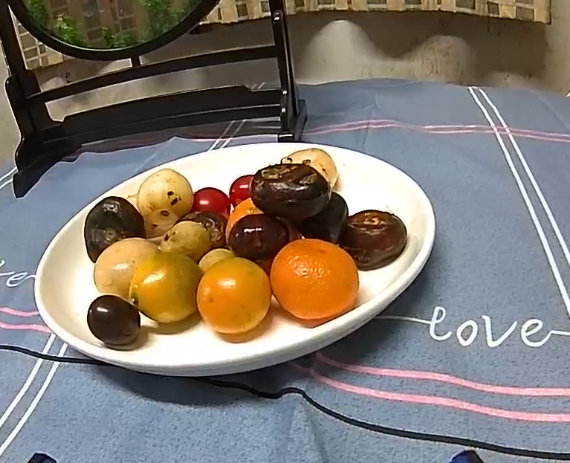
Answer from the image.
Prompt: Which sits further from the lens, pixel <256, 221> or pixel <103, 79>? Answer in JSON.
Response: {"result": "pixel <103, 79>"}

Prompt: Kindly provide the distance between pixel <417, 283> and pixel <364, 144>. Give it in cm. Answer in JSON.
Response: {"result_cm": 21.3}

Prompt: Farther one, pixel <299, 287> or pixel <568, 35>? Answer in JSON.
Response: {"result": "pixel <568, 35>"}

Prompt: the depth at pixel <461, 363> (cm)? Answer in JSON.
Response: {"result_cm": 20.4}

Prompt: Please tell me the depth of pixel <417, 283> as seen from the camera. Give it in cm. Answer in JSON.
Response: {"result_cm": 25.9}

